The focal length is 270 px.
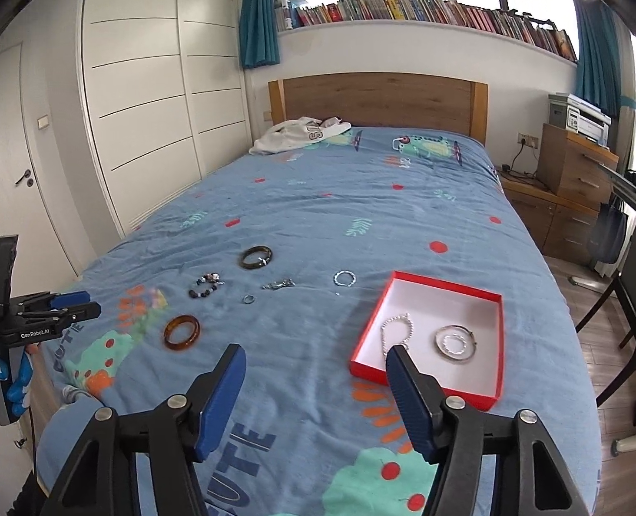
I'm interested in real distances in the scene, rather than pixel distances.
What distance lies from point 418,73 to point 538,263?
1.49 meters

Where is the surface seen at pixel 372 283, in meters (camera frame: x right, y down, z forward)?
(0.101, 0.047, 0.485)

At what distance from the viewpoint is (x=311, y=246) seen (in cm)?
59.8

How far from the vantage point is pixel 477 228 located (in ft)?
2.11

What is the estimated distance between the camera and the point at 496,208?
2.512 ft

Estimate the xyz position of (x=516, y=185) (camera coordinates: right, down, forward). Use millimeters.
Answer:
(1154, -454, 1210)

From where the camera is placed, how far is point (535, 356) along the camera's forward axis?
0.30 m

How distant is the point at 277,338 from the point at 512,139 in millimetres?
1955

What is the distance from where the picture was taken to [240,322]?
1.418 feet

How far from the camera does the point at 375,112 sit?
1.61 meters

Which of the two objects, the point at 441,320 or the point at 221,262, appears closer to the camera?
the point at 441,320

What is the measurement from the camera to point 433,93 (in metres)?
1.39

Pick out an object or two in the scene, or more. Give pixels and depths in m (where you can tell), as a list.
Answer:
- red box [371,373]: 0.313 m
- wooden nightstand [571,188]
- silver chain bracelet [397,331]
- silver bangle [442,349]

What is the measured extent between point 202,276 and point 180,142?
129.8 centimetres

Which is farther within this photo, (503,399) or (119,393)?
(119,393)

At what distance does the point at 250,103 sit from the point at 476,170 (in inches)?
70.42

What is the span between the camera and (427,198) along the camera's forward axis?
2.652ft

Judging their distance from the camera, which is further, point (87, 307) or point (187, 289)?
point (187, 289)
